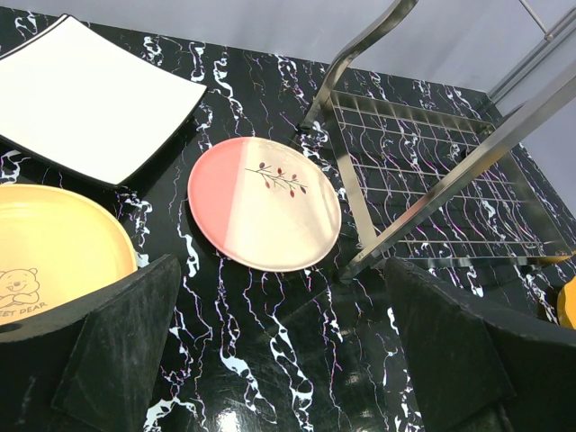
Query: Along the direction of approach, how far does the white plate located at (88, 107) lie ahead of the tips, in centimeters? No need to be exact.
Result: 29cm along the approach axis.
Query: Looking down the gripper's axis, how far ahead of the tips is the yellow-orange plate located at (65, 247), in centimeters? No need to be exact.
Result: Close to 12cm.
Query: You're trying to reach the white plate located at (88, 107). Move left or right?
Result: Left, that's it.
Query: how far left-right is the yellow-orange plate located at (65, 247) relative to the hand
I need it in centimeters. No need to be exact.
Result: Close to 22cm to the left.
